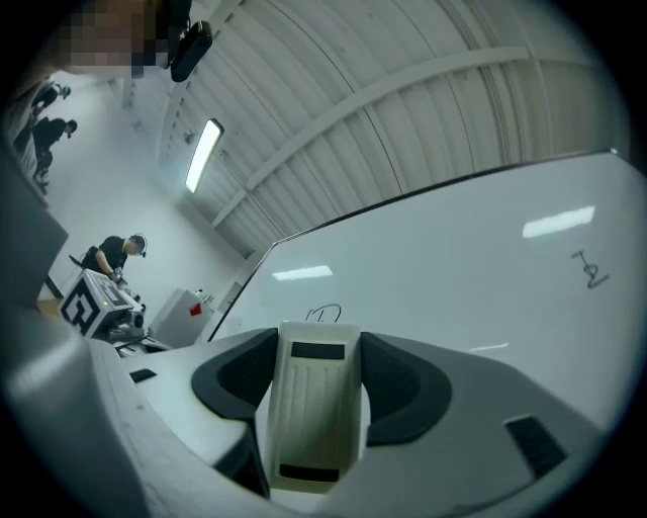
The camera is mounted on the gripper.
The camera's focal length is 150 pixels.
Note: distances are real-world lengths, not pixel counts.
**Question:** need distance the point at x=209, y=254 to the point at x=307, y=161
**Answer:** about 7.4 ft

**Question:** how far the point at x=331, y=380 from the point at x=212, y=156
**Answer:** about 8.4 ft

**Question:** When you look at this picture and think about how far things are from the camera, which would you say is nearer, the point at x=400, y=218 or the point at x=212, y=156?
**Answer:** the point at x=400, y=218

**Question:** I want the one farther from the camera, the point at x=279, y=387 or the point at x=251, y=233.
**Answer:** the point at x=251, y=233

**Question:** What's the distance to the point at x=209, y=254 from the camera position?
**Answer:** about 7.6 ft

